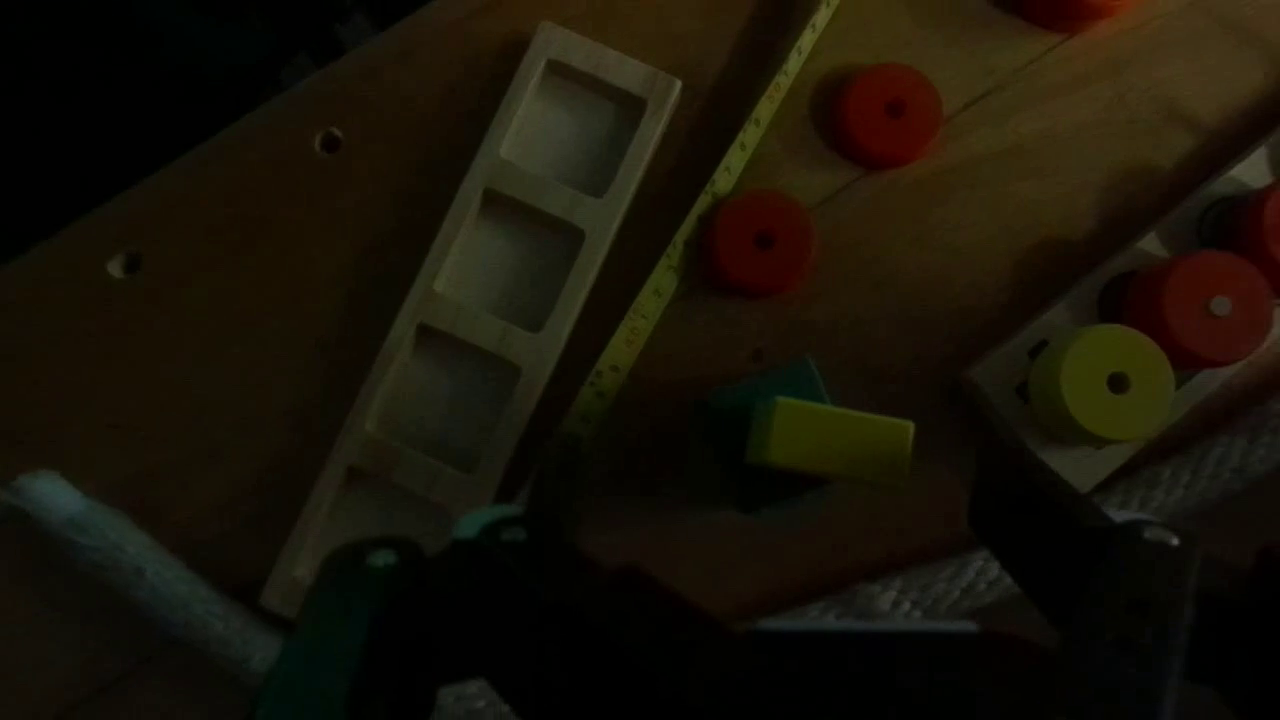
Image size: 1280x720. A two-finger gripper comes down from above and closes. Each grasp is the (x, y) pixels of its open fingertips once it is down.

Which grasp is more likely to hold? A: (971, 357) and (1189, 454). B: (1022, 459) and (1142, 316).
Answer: A

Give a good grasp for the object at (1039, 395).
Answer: [[1064, 300], [1106, 478]]

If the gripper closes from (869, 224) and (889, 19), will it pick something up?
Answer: Yes

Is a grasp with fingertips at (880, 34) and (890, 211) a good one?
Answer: Yes

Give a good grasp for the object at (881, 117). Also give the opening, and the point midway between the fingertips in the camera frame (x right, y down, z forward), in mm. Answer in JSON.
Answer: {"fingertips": [[815, 72], [949, 169]], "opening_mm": 60, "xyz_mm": [86, -88, 265]}

